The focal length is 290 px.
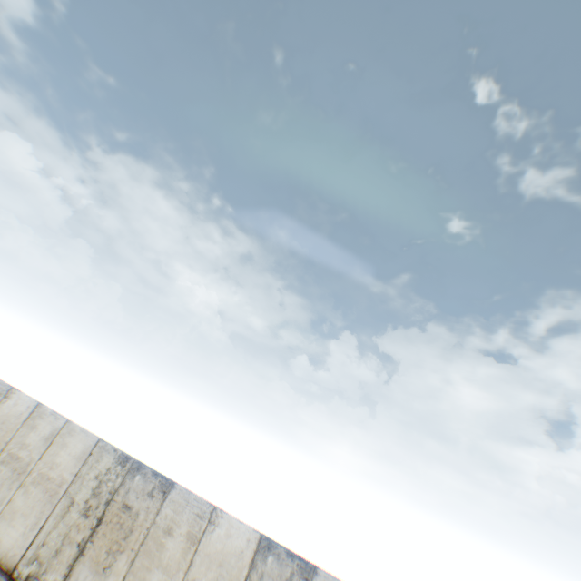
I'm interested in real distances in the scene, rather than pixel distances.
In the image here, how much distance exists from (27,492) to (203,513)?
4.67m

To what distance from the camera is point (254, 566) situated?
242 inches

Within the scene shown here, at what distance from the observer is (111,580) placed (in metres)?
6.28

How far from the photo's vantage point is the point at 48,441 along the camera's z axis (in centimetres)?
792

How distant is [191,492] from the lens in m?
6.98

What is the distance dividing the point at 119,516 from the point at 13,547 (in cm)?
250

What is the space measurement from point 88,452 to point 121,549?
245cm

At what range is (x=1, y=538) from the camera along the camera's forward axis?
271 inches

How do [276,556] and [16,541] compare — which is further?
[16,541]

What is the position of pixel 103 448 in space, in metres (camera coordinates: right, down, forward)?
(-4.96, 4.17, 7.69)

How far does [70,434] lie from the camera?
26.1 feet

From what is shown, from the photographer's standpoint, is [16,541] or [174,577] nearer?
[174,577]

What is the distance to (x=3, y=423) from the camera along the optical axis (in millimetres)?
8312

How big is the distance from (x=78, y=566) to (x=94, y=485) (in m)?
1.50

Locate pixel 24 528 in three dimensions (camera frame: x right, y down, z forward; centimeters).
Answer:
(-634, 569, 693)

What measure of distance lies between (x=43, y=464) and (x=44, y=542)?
5.74ft

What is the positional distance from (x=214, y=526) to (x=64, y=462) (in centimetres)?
440

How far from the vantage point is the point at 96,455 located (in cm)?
761

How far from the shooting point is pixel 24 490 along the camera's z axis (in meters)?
7.36

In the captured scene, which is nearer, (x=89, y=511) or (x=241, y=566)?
(x=241, y=566)

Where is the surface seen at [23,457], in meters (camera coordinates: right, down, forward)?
(-7.16, 4.46, 7.78)
